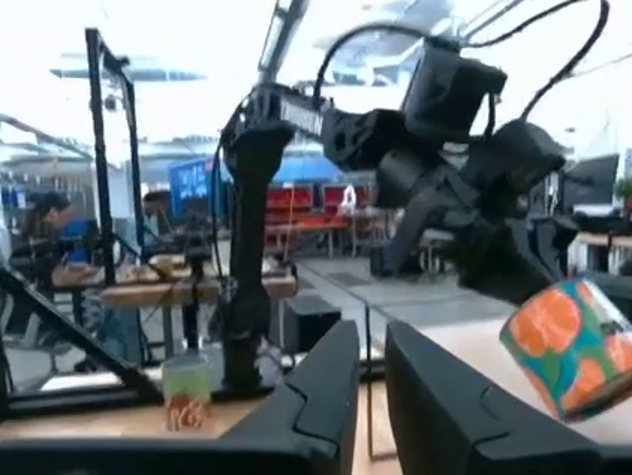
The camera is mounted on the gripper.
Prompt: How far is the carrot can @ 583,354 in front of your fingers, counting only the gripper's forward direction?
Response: 12 cm

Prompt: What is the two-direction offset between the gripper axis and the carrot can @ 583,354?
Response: right: 12 cm / down: 7 cm

